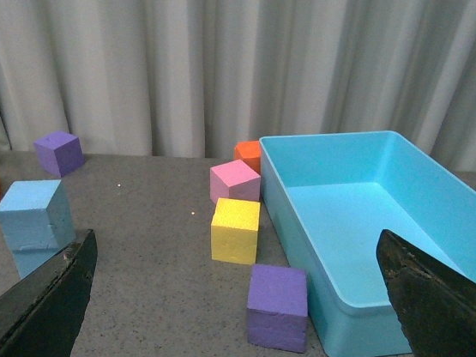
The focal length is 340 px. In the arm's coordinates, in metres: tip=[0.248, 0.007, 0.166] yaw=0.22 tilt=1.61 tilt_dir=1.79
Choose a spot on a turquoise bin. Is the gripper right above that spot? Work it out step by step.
Turquoise bin: pixel (331, 312)
Spot straight below the gripper: below the image
Error right in the image ≈ 0.106 m
Error up in the image ≈ 0.136 m
Image right, in the arm's axes = (cos(yaw), sin(yaw)) = (cos(0.22), sin(0.22)) = (0.976, 0.218)
Image up, in the arm's axes = (-sin(yaw), cos(yaw)) = (-0.218, 0.976)
Move = error right × image right + error up × image up = 0.106 × (0.976, 0.218) + 0.136 × (-0.218, 0.976) = (0.074, 0.156) m
Target = tip + move = (0.248, 0.007) + (0.074, 0.156) = (0.322, 0.163) m
Distance to move = √(0.074² + 0.156²) = 0.173 m
Lined up (within 0.02 m)? 0.173 ≥ 0.02, so no
